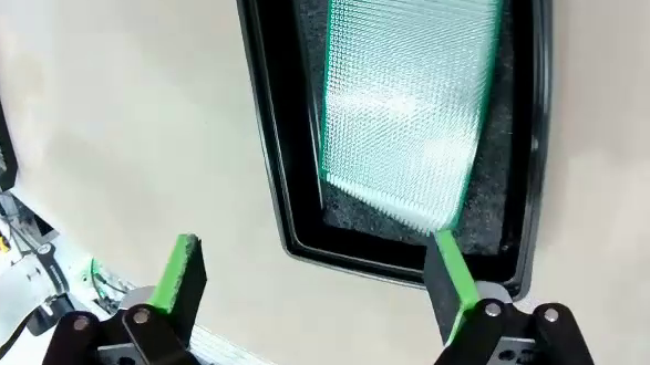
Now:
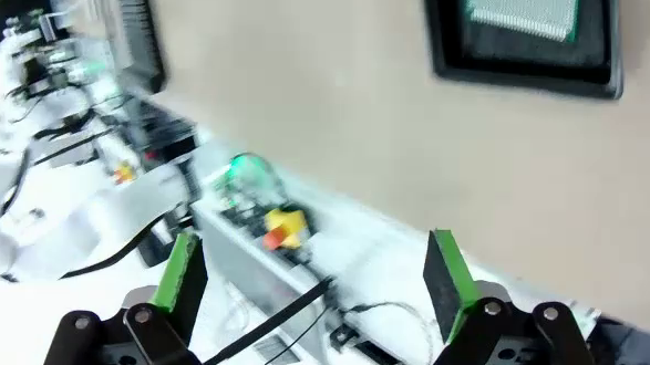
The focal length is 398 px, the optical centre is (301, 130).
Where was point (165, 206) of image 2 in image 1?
[34, 302]
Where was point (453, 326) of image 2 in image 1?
on the gripper
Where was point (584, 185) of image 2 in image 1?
hidden
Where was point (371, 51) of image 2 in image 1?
[211, 195]
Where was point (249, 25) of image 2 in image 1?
[83, 139]
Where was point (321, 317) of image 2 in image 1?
out of view
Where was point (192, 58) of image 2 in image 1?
[36, 157]
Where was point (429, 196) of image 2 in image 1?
[293, 341]
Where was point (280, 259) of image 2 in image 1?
hidden
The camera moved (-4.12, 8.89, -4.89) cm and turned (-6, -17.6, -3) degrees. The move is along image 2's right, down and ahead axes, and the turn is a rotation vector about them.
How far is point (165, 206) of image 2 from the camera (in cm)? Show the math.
In image 1: (34, 302)
Lens distortion: too large to triangulate
Estimated depth ≈ 93.8 cm
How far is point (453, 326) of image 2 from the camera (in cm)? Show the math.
In image 1: it moves with the camera, so can't triangulate
Estimated depth ≈ 9.7 cm
